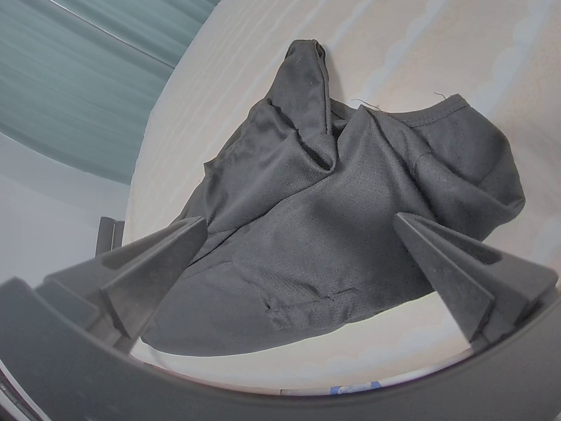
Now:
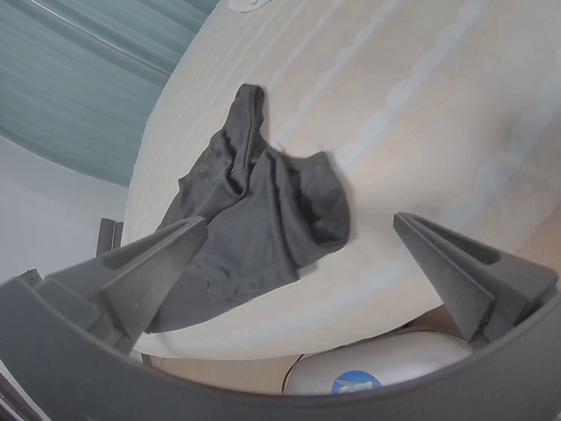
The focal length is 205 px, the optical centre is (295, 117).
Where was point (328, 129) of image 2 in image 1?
[445, 73]
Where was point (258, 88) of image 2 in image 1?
[317, 44]
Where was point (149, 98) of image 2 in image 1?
[152, 92]
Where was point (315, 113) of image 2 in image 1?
[418, 59]
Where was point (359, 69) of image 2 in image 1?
[464, 10]
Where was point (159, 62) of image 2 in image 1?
[163, 54]
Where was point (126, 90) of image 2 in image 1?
[128, 83]
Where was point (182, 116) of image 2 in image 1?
[196, 100]
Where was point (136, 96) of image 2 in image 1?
[139, 90]
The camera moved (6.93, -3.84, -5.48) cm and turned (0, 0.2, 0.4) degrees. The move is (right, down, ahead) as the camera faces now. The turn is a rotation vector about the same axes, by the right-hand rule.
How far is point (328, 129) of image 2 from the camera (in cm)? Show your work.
In image 1: (445, 73)
Lens distortion: too large to triangulate
Estimated depth ≈ 16.8 cm
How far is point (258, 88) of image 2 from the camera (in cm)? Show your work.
In image 1: (317, 44)
Lens distortion: small
Corrected for the turn = (317, 44) rotated by (0, -0.2, -0.4) degrees = (316, 44)
Parallax in x = 316 − 258 = 58 px
Pixels from centre = 316 − 295 = 21 px
Depth = (focal length × move right − pixels from centre × move ahead) ÷ parallax = (205 × 6.93 − 21 × (-5.48)) ÷ 58 = (1420.65 − (-115.08)) ÷ 58 = 1535.73 ÷ 58 = 26.5 cm
